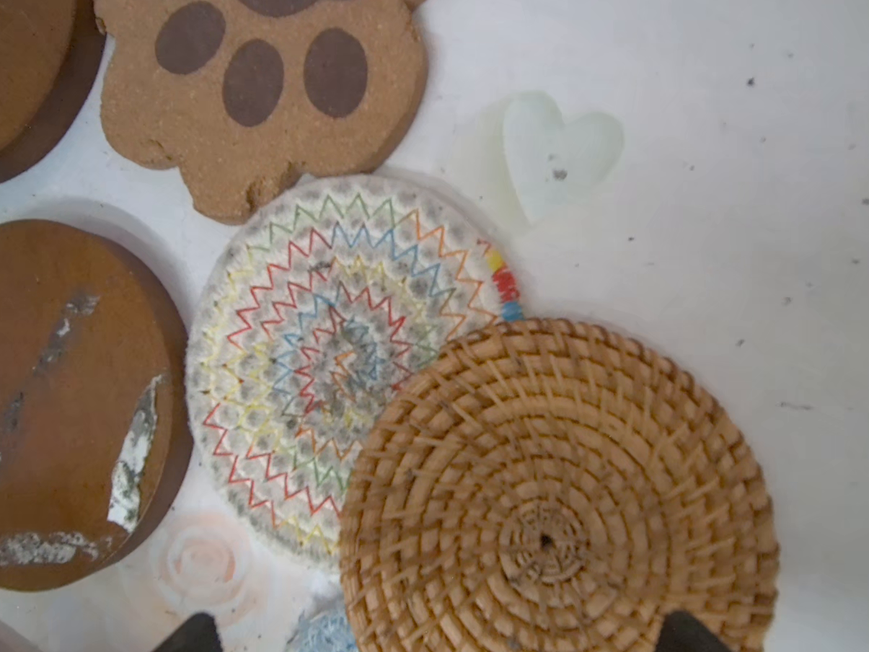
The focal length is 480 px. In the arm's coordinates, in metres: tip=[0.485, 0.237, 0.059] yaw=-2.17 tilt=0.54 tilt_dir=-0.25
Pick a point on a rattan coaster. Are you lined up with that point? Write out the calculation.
Rattan coaster: at (554, 541)
Spot straight below the gripper: (456, 579)
Offset right in the picture ≈ 0.025 m
Offset up in the picture ≈ 0.008 m
Picture right, in the arm's axes = (cos(yaw), sin(yaw)) = (cos(-2.17), sin(-2.17)) = (-0.564, -0.826)
Picture up, in the arm's axes = (-sin(yaw), cos(yaw)) = (0.826, -0.564)
Move = offset right × picture right + offset up × picture up = 0.025 × (-0.564, -0.826) + 0.008 × (0.826, -0.564) = (-0.007, -0.025) m
Target = tip + move = (0.485, 0.237) + (-0.007, -0.025) = (0.478, 0.212) m
Length of the move = √((-0.007)² + (-0.025)²) = 0.026 m
Lined up (within 0.02 m)? 0.026 ≥ 0.02, so no
